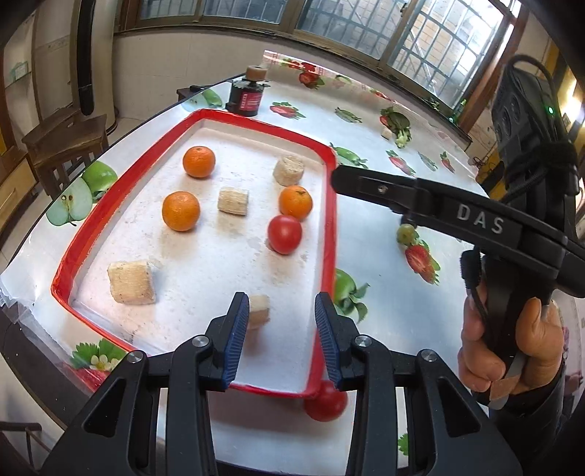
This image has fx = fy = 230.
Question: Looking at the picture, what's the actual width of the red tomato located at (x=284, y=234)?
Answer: 3.0 centimetres

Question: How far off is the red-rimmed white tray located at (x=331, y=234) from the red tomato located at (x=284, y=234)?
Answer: 4.7 centimetres

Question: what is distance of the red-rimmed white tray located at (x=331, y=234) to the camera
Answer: 20.6 centimetres

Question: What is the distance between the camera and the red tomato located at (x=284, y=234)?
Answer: 18.8 centimetres

